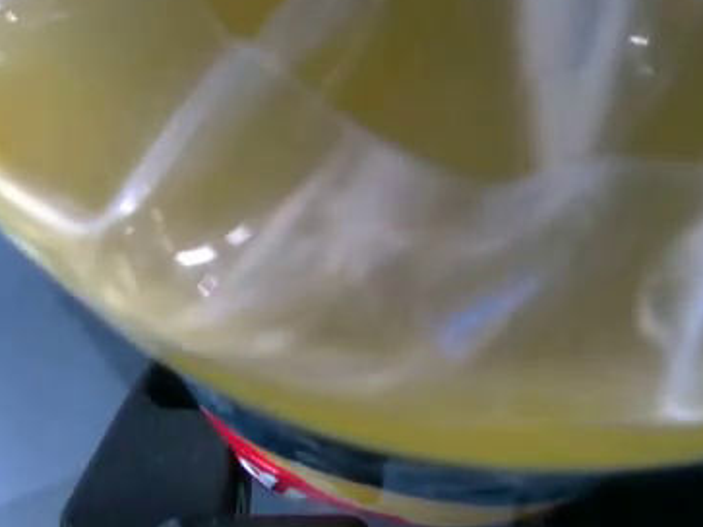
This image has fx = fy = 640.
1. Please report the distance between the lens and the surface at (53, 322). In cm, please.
The depth is 25.6 centimetres.
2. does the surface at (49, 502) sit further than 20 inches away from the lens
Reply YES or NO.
NO
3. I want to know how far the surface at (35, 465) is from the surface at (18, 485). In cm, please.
approx 0.8 centimetres
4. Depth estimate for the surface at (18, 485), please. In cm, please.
Close to 22.6 centimetres.
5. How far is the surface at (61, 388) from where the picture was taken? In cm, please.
It's roughly 24.3 centimetres from the lens.
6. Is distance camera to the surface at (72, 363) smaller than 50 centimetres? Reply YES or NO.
YES
